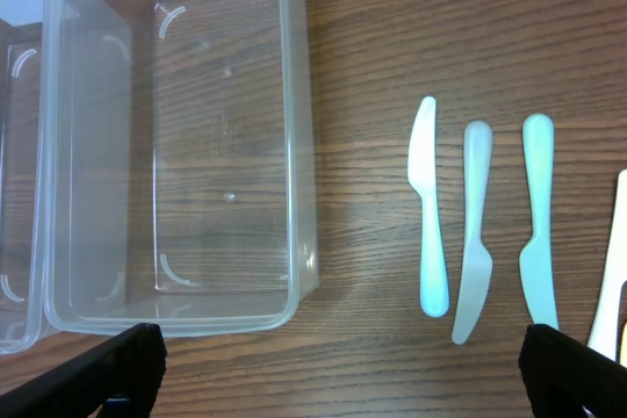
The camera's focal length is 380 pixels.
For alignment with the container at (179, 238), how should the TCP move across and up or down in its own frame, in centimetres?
Left 15.0 centimeters and down 10.3 centimeters
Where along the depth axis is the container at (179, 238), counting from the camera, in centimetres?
35.4 centimeters
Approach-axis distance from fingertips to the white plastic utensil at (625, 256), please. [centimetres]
16.1 centimeters
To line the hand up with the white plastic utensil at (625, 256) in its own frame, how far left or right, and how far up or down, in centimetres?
Right 20.8 centimeters and down 7.3 centimeters
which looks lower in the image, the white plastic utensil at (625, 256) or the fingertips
The fingertips
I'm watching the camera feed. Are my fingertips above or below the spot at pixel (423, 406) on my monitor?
Above
